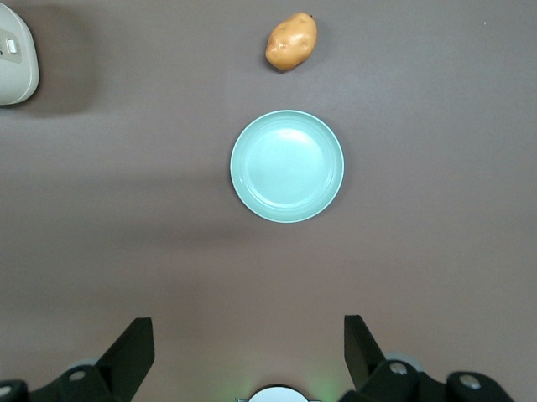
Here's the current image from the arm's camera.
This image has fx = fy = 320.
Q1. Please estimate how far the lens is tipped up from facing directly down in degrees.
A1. Roughly 13 degrees

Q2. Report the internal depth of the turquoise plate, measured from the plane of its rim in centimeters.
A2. Roughly 1.1 cm

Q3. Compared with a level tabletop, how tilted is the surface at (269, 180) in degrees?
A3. Roughly 1 degree

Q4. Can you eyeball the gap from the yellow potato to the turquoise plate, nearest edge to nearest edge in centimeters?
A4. Roughly 6.1 cm

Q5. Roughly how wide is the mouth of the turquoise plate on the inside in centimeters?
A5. Roughly 18.3 cm

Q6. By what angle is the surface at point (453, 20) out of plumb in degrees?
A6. Roughly 90 degrees

